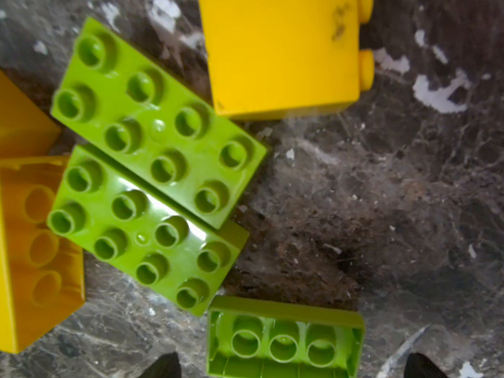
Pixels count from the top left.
Query: Does the end effector need a leftward or rightward shift to align with the lime green brick at (x=111, y=214)?
Result: left
Query: Find the gripper-frame vertical offset from the pointing axis to the yellow square brick at (x=289, y=66).
Result: up by 8.9 centimetres
Query: Tell me the along-axis distance from the gripper's tips to the yellow square brick at (x=289, y=66).
Result: 1.4 centimetres
Query: Based on the wrist camera, what up or down move of the end effector aligns it with the lime green brick at (x=111, y=214)?
Result: up by 4.9 centimetres
